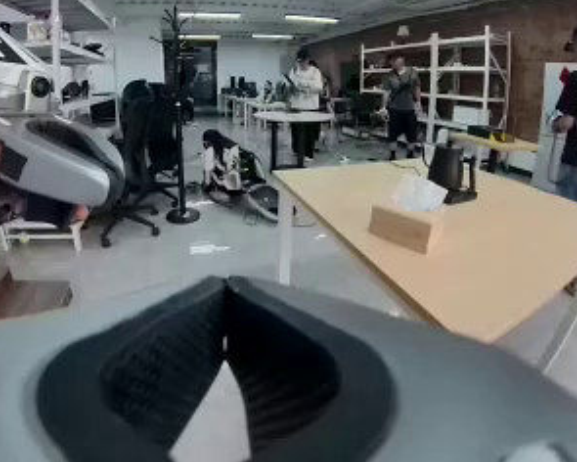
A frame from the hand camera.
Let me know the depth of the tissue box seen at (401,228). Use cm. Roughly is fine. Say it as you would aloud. Seventy-five centimetres
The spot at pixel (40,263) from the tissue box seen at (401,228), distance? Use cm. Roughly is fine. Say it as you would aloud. Two hundred nine centimetres
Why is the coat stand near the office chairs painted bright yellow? The coat stand near the office chairs is black, not bright yellow.
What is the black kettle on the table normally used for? It is normally used for boiling water.
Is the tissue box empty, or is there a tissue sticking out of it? A white tissue is sticking out of the top of the box.
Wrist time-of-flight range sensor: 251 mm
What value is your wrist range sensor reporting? My wrist range sensor is reporting 251 mm.
